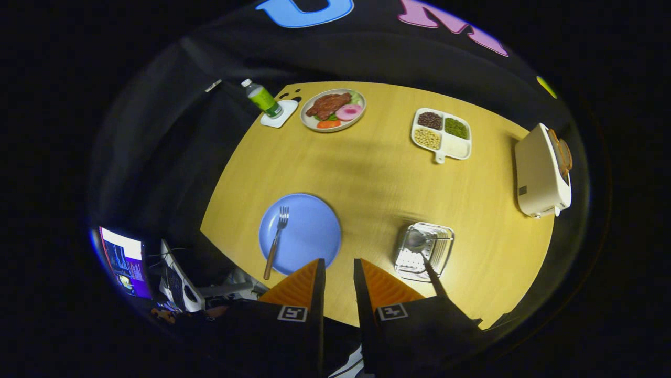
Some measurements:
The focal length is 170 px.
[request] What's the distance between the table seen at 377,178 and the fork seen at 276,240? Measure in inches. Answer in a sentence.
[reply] As the crow flies, the table seen at 377,178 to the fork seen at 276,240 is 11.6 inches.
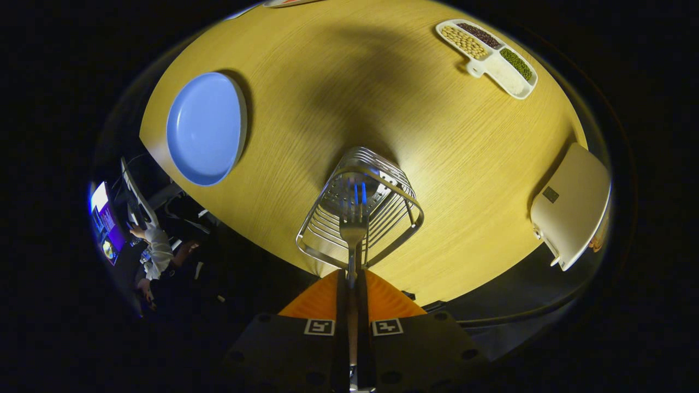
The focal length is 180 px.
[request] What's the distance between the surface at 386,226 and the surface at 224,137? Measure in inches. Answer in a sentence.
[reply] As the crow flies, the surface at 386,226 to the surface at 224,137 is 11.5 inches.
